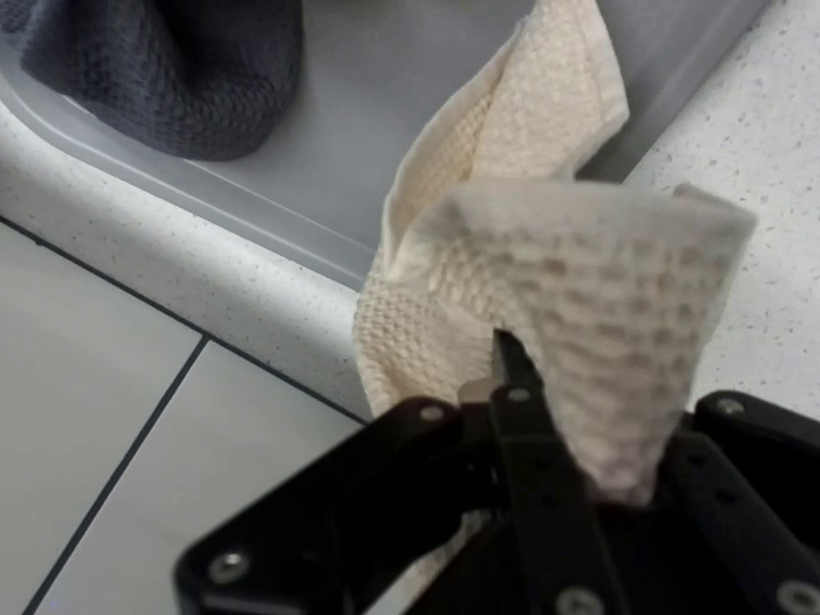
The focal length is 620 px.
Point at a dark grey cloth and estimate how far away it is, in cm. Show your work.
Pixel: (170, 77)
Opposite edges: (36, 80), (300, 80)
Span in pixels = 300 - 36 = 264 px
True span: about 10.4 cm
Depth = focal length * true span / span in pixels = 620 * 10.4 / 264 = 24.4 cm
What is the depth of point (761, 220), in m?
0.292
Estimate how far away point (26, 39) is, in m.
0.202
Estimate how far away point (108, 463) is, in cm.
35.3
